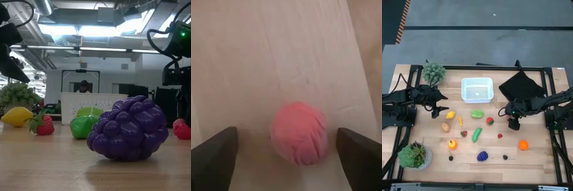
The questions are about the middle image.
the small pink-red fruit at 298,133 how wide 28mm
